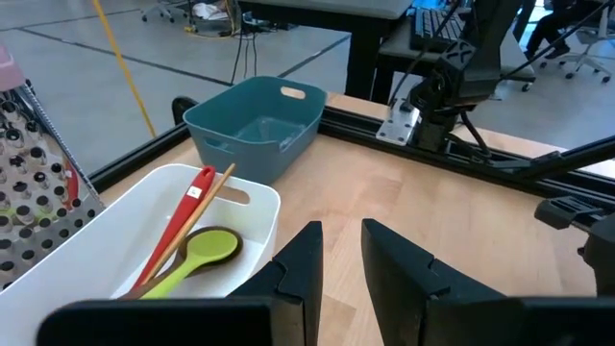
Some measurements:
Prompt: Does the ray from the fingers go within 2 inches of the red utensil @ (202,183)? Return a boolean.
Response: False

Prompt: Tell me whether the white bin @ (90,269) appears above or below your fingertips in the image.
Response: In the image, the white bin @ (90,269) is below the fingertips.

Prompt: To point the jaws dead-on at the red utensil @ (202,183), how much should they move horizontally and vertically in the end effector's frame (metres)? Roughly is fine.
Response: Go 0.11 metres left and 0.05 metres down.

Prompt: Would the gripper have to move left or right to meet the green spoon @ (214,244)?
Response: Left, I think.

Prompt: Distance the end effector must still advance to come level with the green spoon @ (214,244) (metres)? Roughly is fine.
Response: I'd say 0.17 metres.

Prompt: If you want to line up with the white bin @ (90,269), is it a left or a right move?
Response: The answer is left.

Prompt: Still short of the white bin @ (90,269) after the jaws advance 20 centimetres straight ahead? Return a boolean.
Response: False

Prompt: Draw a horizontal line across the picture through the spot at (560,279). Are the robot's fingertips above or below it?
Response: The robot's fingertips appear above the spot at (560,279) in the picture.

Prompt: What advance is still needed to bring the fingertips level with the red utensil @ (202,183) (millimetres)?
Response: About 180 millimetres, forward only.

